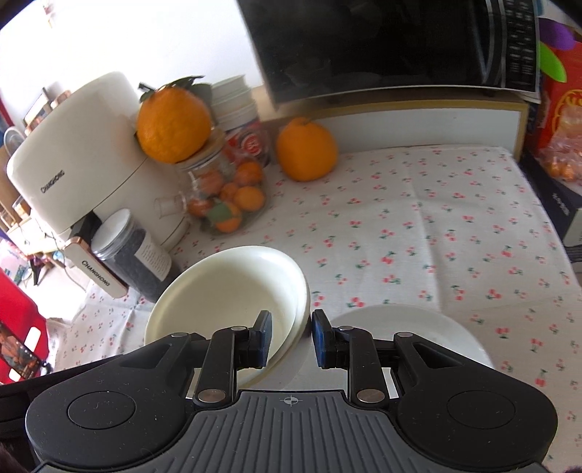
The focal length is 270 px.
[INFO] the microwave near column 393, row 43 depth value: 27 cm
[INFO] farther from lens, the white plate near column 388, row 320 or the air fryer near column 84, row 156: the air fryer
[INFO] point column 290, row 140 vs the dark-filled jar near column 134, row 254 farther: point column 290, row 140
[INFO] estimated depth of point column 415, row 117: 39 cm
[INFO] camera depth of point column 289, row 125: 37 cm
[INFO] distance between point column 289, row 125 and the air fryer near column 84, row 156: 29 cm
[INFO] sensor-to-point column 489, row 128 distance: 36 cm
